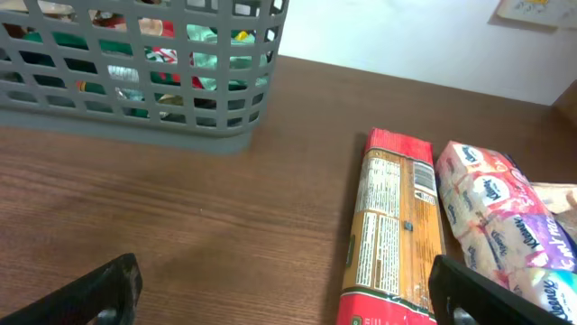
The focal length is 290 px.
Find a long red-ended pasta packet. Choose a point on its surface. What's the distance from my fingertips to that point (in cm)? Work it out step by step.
Where the fingertips would meet: pixel (285, 268), depth ≈ 9.5 cm
Long red-ended pasta packet: pixel (395, 245), depth ≈ 24.8 cm
Ahead = object depth - fingertip depth = 24.8 - 9.5 = 15.3 cm
Right of the fingertips ≈ 9.3 cm
Down from the fingertips ≈ 3.6 cm
Straight-line distance = √(ahead² + right² + down²) = √(15.3² + 9.3² + 3.6²) = 18.3 cm
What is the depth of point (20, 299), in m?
0.20
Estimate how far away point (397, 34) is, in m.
0.54
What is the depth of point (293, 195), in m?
0.31
